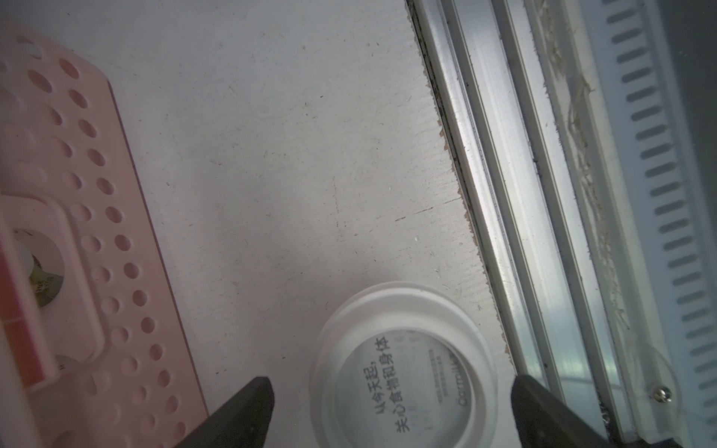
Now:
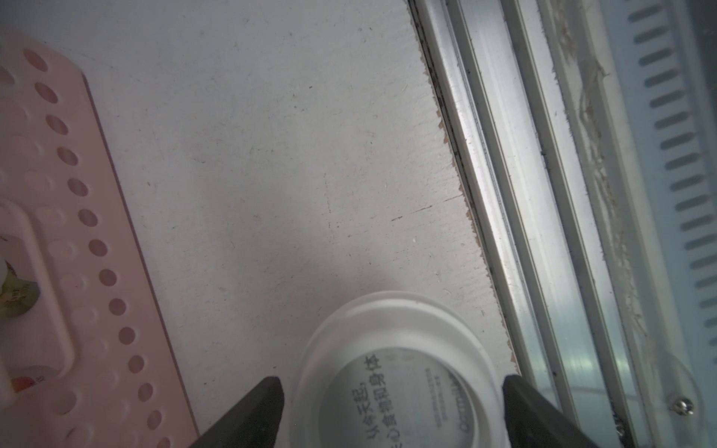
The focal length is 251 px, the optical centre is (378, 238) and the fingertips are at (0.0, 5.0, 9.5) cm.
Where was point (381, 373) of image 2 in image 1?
[389, 354]
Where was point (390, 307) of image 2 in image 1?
[398, 294]
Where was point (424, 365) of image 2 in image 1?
[427, 346]
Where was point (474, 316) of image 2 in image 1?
[471, 310]
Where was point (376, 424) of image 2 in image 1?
[384, 400]
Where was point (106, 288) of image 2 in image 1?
[129, 280]
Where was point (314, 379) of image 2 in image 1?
[329, 359]
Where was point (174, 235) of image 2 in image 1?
[191, 232]
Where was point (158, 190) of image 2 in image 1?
[177, 189]
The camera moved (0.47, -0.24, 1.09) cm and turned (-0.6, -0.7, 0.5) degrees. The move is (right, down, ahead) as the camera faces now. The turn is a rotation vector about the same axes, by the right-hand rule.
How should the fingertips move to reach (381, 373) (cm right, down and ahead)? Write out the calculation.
Same point in image 1: (389, 354)
Lens distortion: small
Corrected for the turn = (389, 354) rotated by (0.6, 0.7, -0.5) degrees = (393, 351)
Disparity in y = 351 - 373 = -22 px
Pixels from centre = 351 - 238 = 113 px
Depth = (focal length * move down - pixels from centre * move ahead) / disparity = (251 * (-0.24) - 113 * 1.09) / (-22) = (-60.24 - 123.17) / (-22) = -183.41 / (-22) = 8.3 cm
Right of the camera ≈ 0.0 cm
Down from the camera ≈ 4.2 cm
From the fingertips = (right, down, depth) - fingertips = (0.0, 4.2, 8.3) - (0.0, 5.0, 9.5) = (0.0, -0.8, -1.2) cm
If I closed now, would that point be between the fingertips? maybe
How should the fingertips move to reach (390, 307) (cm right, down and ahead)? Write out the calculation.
Same point in image 1: (398, 294)
Lens distortion: small
Corrected for the turn = (398, 294) rotated by (0.6, 0.7, -0.5) degrees = (402, 291)
Disparity in y = 291 - 307 = -16 px
Pixels from centre = 291 - 238 = 53 px
Depth = (focal length * move down - pixels from centre * move ahead) / disparity = (251 * (-0.24) - 53 * 1.09) / (-16) = (-60.24 - 57.77) / (-16) = -118.01 / (-16) = 7.4 cm
Right of the camera = (x - centre x) * depth / focal length = (390 - 378) * 7.4 / 251 = 0.4 cm
Down from the camera = (y - centre y) * depth / focal length = (307 - 238) * 7.4 / 251 = 2.0 cm
From the fingertips = (right, down, depth) - fingertips = (0.4, 2.0, 7.4) - (0.0, 5.0, 9.5) = (0.4, -3.0, -2.1) cm
If I closed now, would that point be between the fingertips? no
